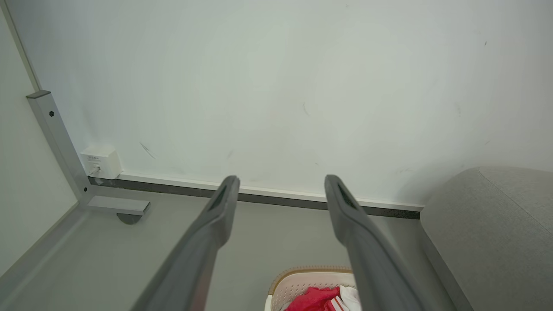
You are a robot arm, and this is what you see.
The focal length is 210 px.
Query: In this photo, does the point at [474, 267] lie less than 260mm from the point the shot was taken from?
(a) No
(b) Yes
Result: (a) No
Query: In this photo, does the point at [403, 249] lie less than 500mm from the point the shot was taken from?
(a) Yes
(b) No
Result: (b) No
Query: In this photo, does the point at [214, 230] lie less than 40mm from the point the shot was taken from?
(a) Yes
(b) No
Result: (b) No
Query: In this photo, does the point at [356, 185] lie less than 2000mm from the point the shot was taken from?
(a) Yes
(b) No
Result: (a) Yes
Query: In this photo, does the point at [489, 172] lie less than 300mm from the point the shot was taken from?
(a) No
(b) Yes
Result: (a) No
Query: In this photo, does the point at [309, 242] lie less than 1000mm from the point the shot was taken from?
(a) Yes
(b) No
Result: (a) Yes
